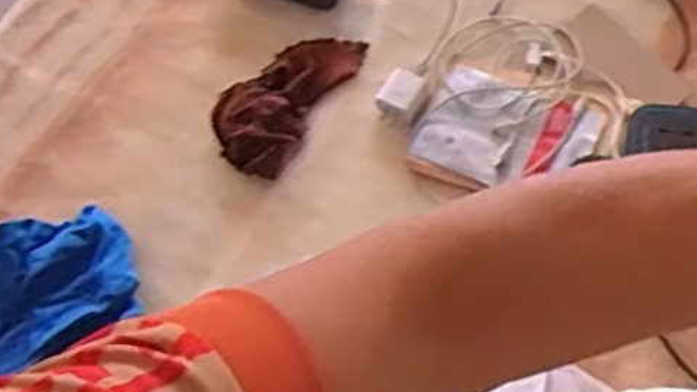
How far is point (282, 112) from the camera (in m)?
0.900
